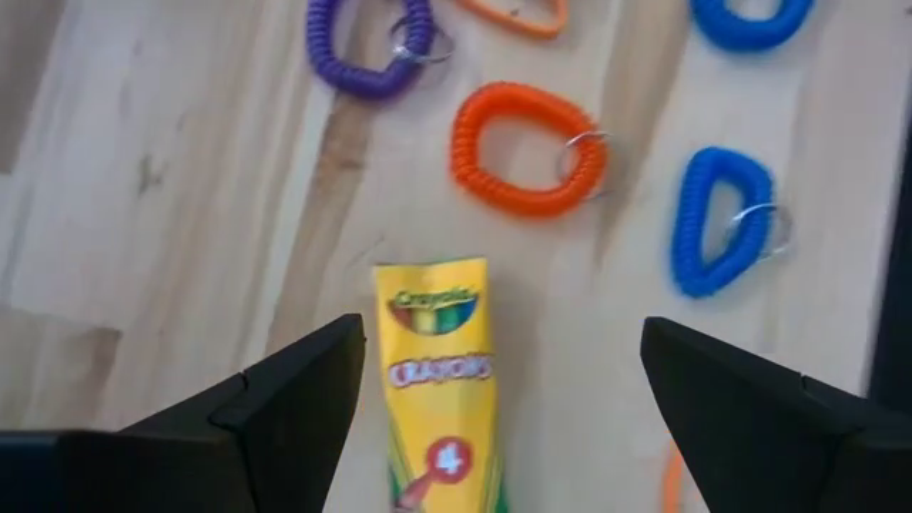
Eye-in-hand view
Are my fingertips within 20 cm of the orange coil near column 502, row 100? yes
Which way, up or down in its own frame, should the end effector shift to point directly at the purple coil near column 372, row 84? up
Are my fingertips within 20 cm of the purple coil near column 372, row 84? yes
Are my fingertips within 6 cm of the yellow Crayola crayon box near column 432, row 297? yes
